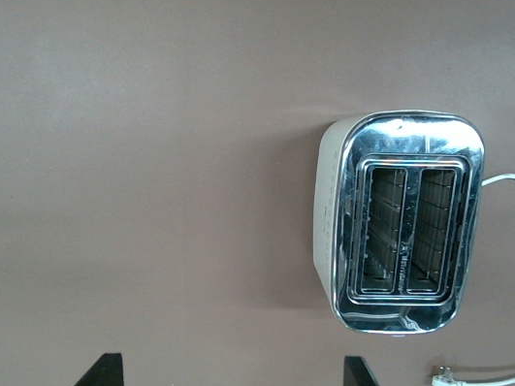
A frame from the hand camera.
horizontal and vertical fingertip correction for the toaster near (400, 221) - 16.3 cm right; 3.8 cm up
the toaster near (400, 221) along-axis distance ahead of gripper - 24.5 cm
